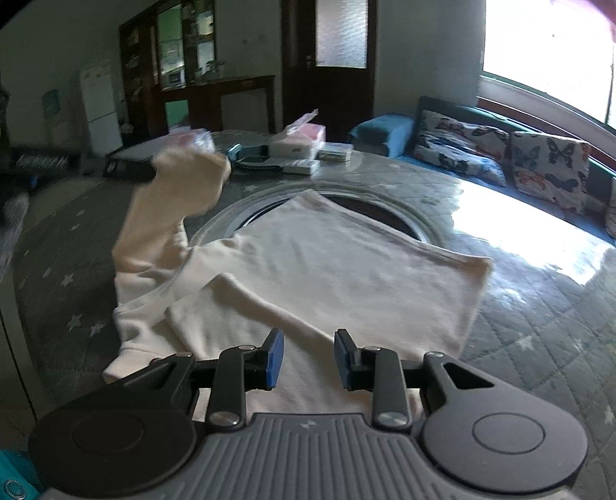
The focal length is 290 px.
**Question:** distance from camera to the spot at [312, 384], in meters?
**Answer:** 0.199 m

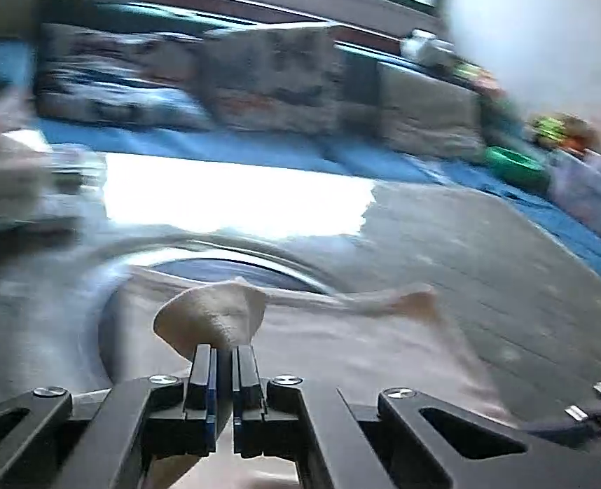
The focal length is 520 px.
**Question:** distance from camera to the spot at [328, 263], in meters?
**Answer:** 0.530 m

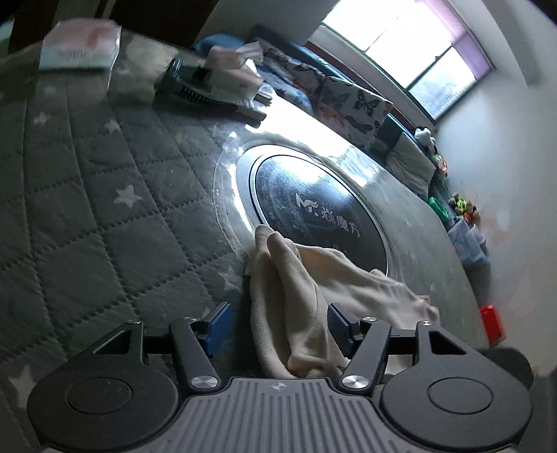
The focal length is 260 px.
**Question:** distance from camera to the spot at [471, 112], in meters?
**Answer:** 2.252 m

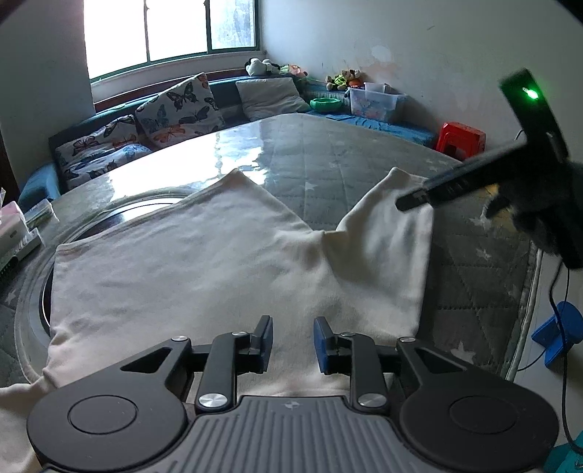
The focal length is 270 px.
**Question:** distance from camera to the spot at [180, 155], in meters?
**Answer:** 0.511 m

